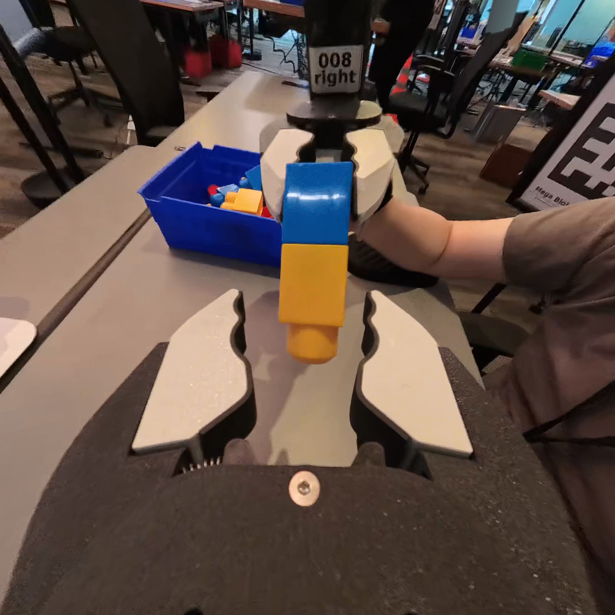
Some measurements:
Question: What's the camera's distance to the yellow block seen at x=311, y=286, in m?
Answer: 0.122 metres

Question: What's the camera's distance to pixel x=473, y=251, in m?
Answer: 0.398 metres

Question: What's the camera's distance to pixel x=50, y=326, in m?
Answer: 0.333 metres

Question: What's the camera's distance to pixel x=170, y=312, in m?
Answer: 0.368 metres

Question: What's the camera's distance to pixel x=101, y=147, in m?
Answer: 2.056 metres

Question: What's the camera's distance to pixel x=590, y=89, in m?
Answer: 0.530 metres

